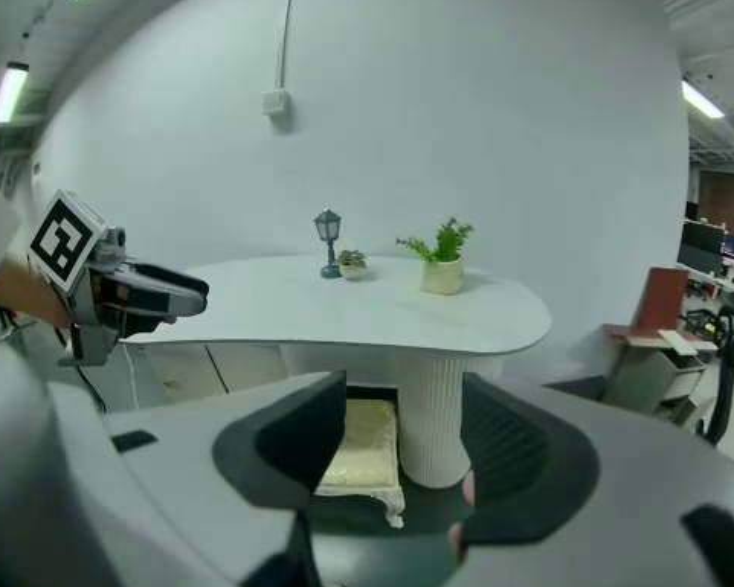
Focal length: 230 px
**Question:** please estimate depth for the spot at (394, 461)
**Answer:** About 20.5 in.

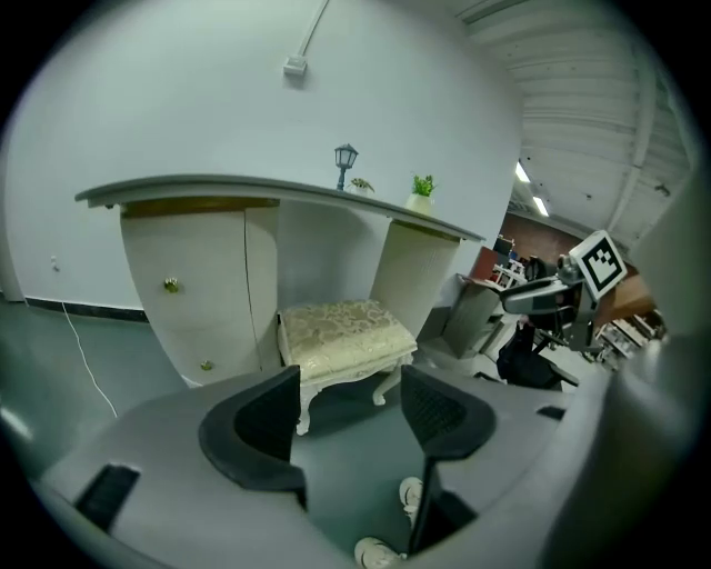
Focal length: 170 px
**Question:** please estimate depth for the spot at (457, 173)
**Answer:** About 36.7 in.

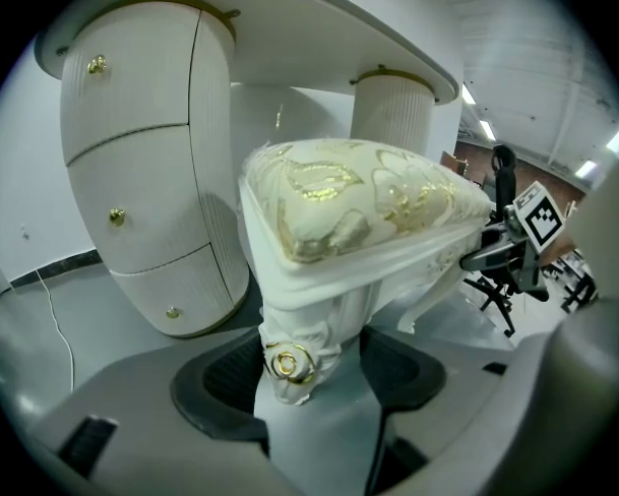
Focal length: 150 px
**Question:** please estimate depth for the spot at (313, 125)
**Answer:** About 26.1 in.

